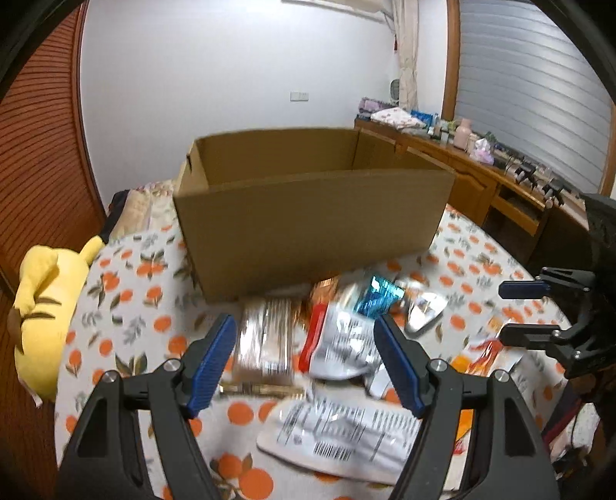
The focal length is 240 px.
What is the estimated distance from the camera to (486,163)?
1086 millimetres

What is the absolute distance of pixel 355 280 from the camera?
10.39 inches

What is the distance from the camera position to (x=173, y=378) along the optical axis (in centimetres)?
6.4

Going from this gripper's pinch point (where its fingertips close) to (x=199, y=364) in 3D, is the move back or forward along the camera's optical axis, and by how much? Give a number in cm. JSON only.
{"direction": "back", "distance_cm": 5.7}

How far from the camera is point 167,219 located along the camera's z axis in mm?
858

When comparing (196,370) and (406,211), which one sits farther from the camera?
(406,211)

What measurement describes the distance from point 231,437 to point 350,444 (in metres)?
0.09

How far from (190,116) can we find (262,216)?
1942mm

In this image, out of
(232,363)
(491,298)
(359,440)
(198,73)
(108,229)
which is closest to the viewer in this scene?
(359,440)

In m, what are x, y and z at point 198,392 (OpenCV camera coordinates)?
(-0.037, 0.047, 0.066)

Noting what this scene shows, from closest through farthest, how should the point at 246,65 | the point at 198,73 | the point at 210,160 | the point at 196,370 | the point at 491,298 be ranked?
the point at 196,370 < the point at 491,298 < the point at 210,160 < the point at 198,73 < the point at 246,65

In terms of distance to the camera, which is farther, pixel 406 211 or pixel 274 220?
pixel 406 211

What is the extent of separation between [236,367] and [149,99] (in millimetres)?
2084

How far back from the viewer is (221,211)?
165 mm

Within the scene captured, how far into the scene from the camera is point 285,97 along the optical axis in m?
1.70

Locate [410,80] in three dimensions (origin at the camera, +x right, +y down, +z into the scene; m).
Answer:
(0.917, -1.542, 1.507)

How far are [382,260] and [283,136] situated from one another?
0.26m

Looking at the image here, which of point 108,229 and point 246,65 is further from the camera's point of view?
point 246,65

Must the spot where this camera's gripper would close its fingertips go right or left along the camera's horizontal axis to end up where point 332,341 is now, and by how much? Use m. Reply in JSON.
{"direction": "right", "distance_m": 0.021}

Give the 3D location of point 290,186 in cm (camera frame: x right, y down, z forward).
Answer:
(-1.2, -5.2, 17.3)

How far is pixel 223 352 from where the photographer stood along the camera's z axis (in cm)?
9.7

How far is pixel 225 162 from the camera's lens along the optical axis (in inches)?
13.81

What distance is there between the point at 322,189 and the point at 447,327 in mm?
190

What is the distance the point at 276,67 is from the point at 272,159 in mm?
1809

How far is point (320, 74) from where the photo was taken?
5.436 feet

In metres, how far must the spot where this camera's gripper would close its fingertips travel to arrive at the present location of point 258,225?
0.09

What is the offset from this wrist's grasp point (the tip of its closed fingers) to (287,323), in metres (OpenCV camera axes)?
(-0.015, 0.022, 0.061)
